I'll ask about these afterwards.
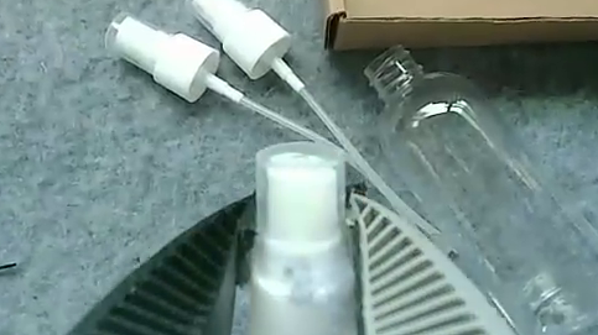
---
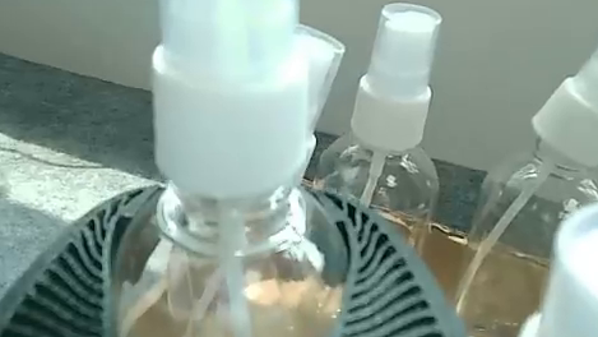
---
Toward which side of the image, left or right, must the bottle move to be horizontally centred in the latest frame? left
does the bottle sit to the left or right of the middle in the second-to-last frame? right
